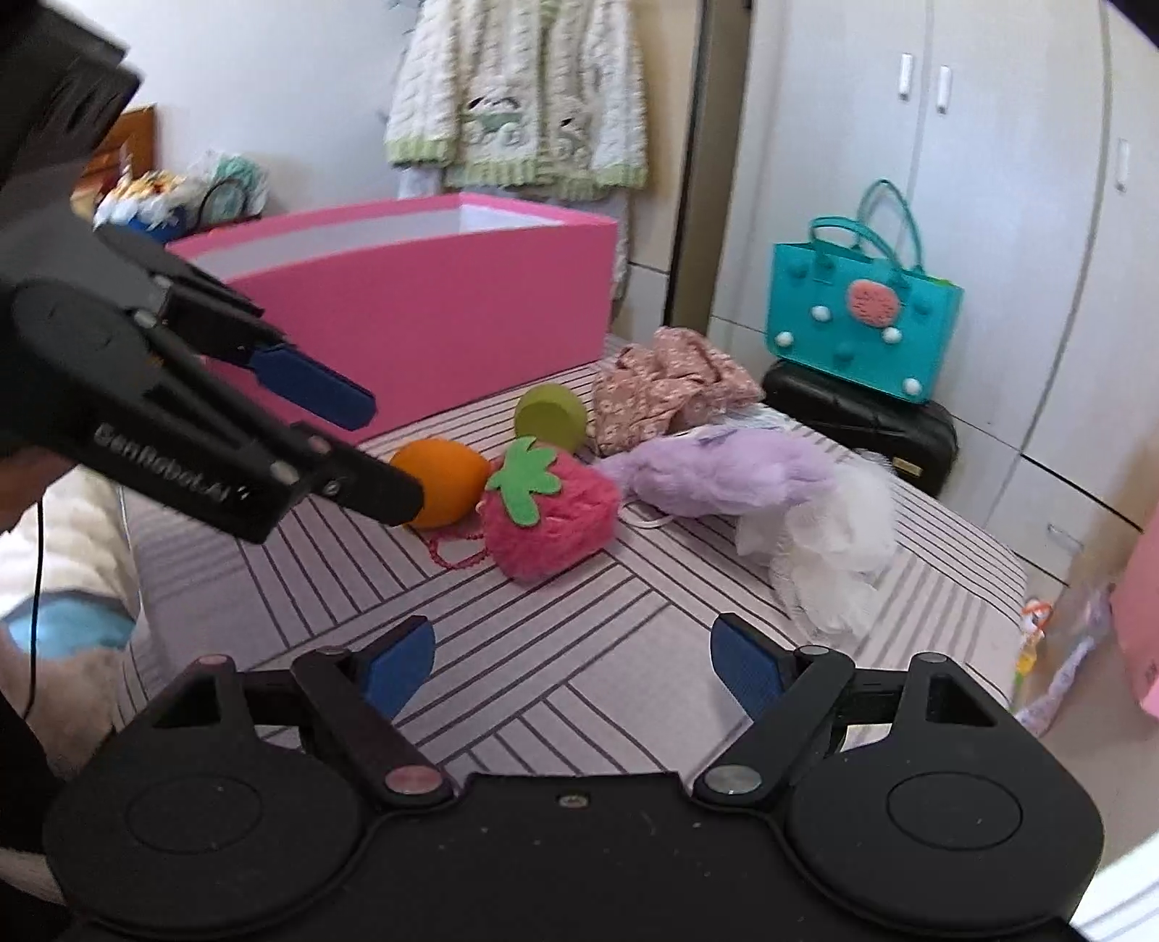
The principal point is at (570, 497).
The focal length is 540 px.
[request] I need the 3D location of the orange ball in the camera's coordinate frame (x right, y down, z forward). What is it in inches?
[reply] (-2.1, -0.4, 8.7)
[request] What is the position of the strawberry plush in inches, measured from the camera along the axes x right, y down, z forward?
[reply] (-0.3, 0.1, 8.2)
